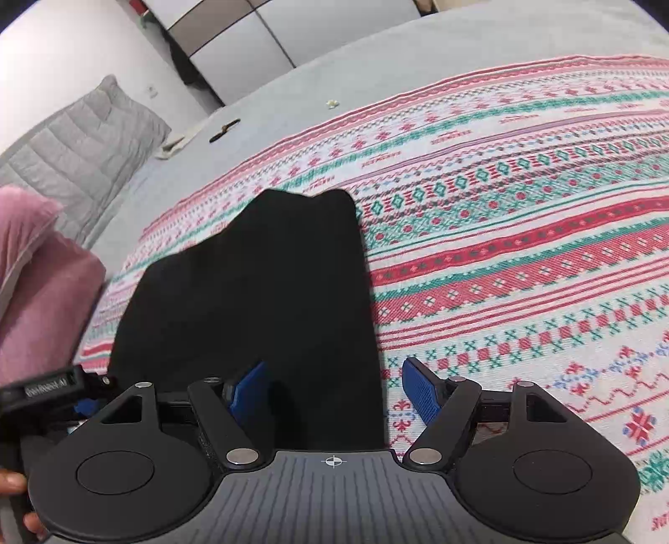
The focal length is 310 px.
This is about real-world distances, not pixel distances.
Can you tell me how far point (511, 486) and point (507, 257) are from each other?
142mm

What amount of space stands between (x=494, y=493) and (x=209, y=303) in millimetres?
250

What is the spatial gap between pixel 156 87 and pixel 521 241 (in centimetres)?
219.7

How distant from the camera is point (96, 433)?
0.173ft

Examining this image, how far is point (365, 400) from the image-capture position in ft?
0.501

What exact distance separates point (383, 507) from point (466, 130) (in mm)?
292

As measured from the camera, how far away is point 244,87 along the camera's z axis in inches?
66.47

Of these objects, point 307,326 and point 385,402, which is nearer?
point 385,402

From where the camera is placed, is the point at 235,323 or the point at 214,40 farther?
the point at 214,40

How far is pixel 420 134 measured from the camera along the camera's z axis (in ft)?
0.900

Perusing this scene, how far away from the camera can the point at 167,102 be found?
153.6 centimetres

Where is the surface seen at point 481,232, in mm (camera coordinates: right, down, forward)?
(87, -36, 177)

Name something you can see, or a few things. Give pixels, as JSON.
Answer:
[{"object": "grey quilted pillow", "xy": [79, 154]}]

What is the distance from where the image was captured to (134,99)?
1.302 m

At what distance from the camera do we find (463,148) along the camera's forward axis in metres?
0.231

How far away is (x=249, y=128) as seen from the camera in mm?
642

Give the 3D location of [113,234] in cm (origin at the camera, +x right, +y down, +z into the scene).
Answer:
(-72.6, -18.8, 82.7)

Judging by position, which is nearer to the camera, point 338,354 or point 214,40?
point 338,354
